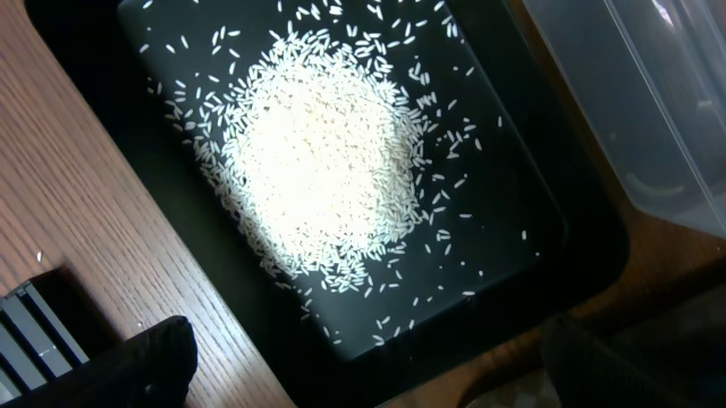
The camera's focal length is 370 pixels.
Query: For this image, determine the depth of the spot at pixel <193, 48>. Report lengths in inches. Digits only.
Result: 8.0
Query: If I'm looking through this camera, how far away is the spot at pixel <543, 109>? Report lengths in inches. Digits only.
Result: 7.0
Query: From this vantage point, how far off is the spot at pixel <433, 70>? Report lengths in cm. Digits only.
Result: 19.6
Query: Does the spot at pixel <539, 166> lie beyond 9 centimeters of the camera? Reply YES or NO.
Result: YES
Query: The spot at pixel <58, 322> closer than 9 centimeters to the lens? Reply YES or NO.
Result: NO
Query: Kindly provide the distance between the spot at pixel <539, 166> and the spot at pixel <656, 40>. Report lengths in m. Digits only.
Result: 0.085
